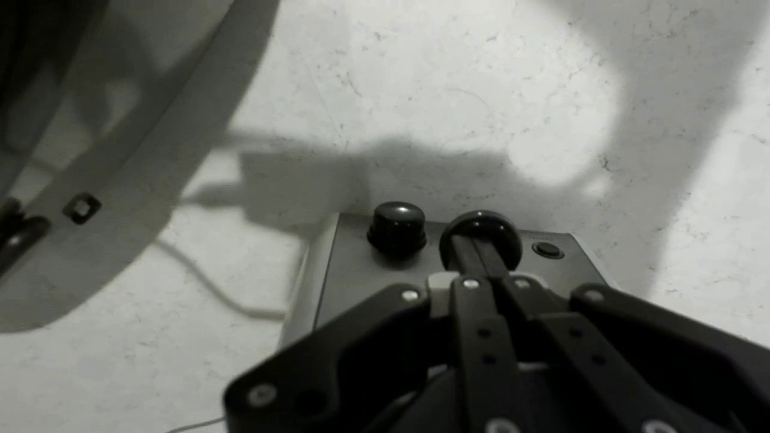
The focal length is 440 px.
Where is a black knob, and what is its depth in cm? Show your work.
Position in the image: (396, 231)
Edge pixels: (371, 221), (426, 238)
Span in the image = sqrt((426 - 371)**2 + (238 - 221)**2) = 58 px
Real span ~ 2.8 cm
Depth = focal length * real span / span in the image = 440 * 2.8 / 58 = 21.2 cm
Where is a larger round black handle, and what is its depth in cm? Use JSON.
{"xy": [485, 221], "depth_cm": 17.0}
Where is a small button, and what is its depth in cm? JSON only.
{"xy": [547, 250], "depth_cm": 22.3}
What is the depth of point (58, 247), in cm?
27.9
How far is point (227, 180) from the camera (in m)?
0.257
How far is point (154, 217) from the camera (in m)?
0.269
